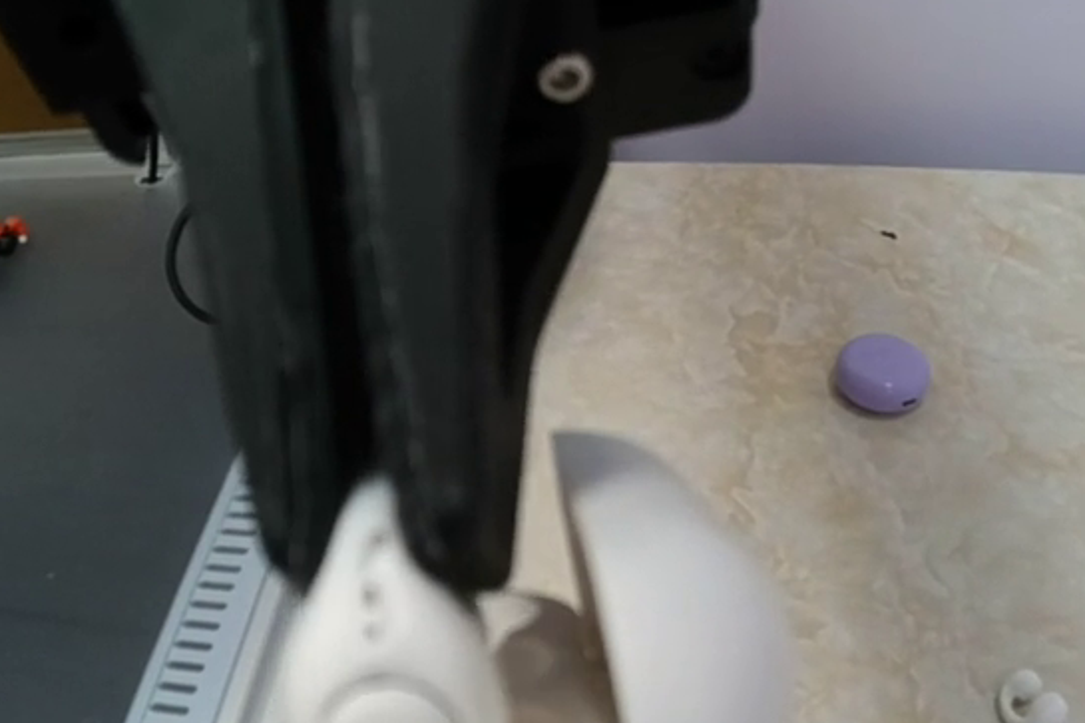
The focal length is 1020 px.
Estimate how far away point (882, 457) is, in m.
0.47
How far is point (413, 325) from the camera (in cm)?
7.3
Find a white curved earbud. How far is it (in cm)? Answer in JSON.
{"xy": [393, 698], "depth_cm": 6.5}
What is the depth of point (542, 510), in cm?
47.2
